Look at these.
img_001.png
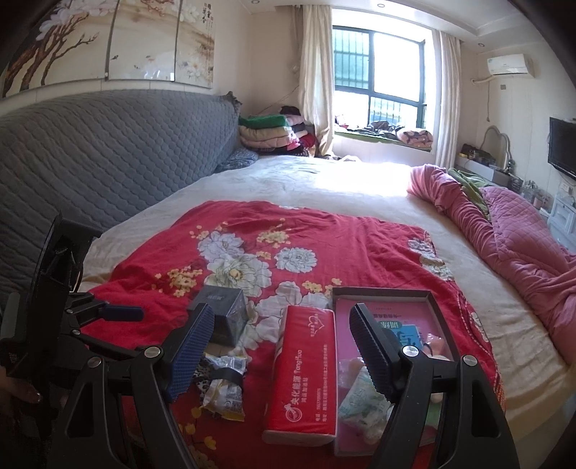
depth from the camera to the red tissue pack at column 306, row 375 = 21cm.
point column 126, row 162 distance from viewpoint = 71cm.
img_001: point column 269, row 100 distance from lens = 243cm.
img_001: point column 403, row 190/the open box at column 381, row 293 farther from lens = Point column 403, row 190.
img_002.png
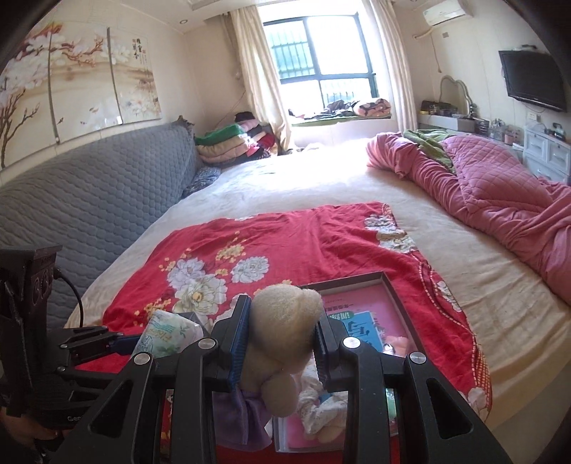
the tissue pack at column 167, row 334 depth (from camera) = 15cm.
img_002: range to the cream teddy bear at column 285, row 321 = 9cm.
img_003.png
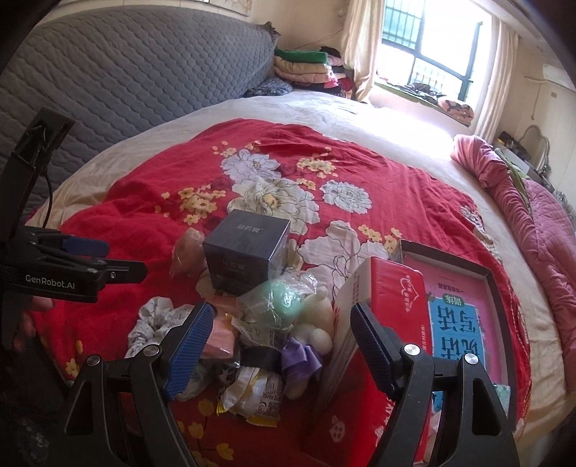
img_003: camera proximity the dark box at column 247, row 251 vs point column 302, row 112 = The dark box at column 247, row 251.
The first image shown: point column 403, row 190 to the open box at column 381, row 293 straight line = 97cm.
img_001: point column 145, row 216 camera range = 76cm.
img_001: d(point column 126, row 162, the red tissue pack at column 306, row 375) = 97cm.
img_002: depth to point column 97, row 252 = 71cm.
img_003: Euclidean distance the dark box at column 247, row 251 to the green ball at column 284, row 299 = 6cm.
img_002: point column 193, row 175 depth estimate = 166cm.
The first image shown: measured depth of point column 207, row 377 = 25cm.
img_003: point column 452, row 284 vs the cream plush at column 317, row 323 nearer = The cream plush at column 317, row 323.
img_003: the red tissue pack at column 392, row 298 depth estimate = 16cm.
